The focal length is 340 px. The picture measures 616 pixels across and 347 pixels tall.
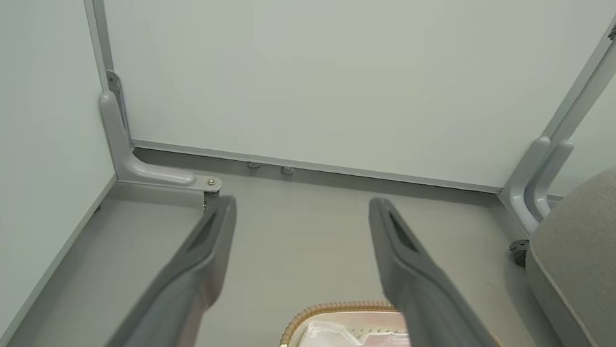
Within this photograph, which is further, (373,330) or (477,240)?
(477,240)

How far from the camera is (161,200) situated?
72.7 centimetres

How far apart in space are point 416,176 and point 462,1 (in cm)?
39.1

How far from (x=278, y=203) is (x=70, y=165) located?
432 mm

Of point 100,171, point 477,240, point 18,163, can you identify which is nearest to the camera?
point 18,163

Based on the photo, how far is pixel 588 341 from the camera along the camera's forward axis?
0.500m

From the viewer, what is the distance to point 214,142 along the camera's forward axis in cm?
76.4

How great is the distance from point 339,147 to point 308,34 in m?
0.260

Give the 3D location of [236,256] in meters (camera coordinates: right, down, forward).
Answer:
(-0.139, 0.163, 0.646)

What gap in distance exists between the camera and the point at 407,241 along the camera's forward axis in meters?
0.087

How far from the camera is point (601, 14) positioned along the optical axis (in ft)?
2.093

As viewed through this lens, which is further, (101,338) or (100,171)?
(100,171)

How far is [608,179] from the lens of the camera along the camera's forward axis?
1.786 feet

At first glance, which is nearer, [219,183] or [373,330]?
[373,330]

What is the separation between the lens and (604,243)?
505 millimetres

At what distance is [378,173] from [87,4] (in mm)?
666

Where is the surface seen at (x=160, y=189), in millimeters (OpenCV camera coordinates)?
(-341, 37, 754)

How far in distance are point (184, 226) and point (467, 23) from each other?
2.235ft

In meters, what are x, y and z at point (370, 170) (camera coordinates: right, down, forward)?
(0.155, -0.007, 0.827)

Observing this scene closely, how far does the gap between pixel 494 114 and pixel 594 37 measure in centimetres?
22.3

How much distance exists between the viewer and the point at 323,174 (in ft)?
3.001

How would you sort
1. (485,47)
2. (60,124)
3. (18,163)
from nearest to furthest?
1. (18,163)
2. (60,124)
3. (485,47)

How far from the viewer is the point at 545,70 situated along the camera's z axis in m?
0.697
